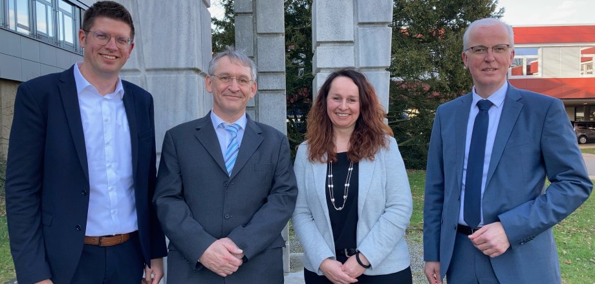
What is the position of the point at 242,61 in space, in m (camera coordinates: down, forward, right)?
(-0.48, 2.71, -0.33)

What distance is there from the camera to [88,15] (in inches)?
102

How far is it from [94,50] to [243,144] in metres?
0.99

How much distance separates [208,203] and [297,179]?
2.01 feet

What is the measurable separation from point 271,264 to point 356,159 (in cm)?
80

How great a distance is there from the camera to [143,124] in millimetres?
2729

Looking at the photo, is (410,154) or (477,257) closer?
(477,257)

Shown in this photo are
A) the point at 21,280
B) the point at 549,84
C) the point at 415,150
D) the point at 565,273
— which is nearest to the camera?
the point at 21,280

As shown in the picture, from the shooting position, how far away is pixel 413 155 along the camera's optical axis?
19125mm

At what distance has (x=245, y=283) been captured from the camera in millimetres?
2541

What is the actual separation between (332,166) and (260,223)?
595mm

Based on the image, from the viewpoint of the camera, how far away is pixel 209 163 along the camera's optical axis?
2582mm

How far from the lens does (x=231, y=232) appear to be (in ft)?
8.19

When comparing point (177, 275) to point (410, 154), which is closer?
point (177, 275)

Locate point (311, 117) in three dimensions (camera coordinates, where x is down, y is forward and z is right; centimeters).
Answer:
(-16, 300, 9)

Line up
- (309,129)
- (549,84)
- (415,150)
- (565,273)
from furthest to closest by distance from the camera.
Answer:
1. (549,84)
2. (415,150)
3. (565,273)
4. (309,129)

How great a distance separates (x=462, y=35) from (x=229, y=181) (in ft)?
55.7

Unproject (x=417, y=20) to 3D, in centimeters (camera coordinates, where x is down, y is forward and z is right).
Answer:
(-474, 1753, 469)

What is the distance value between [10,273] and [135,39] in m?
4.68

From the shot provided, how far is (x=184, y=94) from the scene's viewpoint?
11.6 feet

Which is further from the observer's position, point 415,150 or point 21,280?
point 415,150

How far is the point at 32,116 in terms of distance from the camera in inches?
93.4

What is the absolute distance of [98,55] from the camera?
2.54 meters
